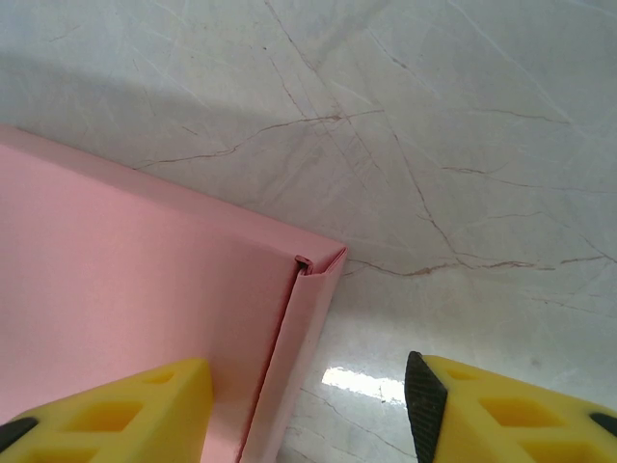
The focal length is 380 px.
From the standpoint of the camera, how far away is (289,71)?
11.9 cm

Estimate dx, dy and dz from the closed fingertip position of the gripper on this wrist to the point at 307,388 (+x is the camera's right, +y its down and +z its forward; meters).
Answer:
(0.000, 0.019, 0.039)

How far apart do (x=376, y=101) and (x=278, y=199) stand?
0.141ft

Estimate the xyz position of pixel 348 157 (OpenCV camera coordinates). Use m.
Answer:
(0.014, -0.023, 0.117)

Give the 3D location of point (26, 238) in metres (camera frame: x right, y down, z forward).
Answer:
(-0.079, 0.002, 0.107)

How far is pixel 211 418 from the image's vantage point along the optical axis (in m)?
0.096

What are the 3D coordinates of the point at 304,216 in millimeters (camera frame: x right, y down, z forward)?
(0, -5, 124)

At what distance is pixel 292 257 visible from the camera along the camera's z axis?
0.278 feet

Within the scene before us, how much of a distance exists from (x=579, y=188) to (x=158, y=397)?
0.368 feet

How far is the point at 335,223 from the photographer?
4.75 inches

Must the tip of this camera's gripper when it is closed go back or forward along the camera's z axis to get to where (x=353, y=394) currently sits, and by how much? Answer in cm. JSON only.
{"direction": "forward", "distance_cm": 3.4}

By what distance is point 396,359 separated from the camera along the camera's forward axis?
0.394ft

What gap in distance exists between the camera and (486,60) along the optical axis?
0.102 m

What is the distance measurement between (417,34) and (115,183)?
0.093 m

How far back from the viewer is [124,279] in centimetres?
9.8

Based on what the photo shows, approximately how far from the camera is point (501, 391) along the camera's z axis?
0.230 ft

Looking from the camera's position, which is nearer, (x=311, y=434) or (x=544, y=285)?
(x=544, y=285)

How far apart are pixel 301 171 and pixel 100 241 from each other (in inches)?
2.42

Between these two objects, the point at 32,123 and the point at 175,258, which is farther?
the point at 32,123

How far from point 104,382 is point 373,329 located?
8.1 cm

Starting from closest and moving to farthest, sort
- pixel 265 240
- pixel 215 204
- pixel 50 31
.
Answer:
pixel 265 240, pixel 215 204, pixel 50 31

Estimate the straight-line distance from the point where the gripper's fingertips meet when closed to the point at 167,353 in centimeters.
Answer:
3.7

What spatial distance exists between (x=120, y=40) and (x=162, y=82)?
0.077 ft

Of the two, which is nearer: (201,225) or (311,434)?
(201,225)

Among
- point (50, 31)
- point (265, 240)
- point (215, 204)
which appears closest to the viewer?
point (265, 240)

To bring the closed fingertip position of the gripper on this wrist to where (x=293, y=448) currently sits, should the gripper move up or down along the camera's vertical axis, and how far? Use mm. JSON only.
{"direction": "down", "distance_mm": 43}

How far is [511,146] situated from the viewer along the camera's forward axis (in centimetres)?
10.3
